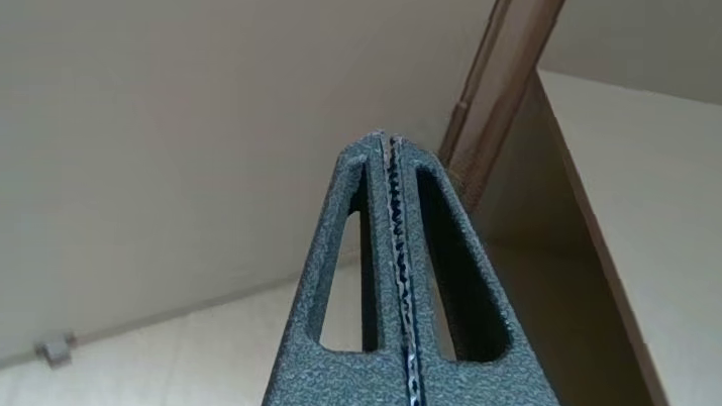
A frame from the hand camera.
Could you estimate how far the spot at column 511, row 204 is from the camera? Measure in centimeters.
103.2 cm

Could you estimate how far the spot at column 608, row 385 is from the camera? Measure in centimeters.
94.4 cm

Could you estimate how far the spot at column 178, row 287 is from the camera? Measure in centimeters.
91.4 cm

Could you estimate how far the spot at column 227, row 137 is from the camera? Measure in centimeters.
78.1 cm

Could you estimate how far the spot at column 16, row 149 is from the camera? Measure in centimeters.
65.0 cm

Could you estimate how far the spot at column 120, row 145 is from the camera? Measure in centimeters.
71.0 cm

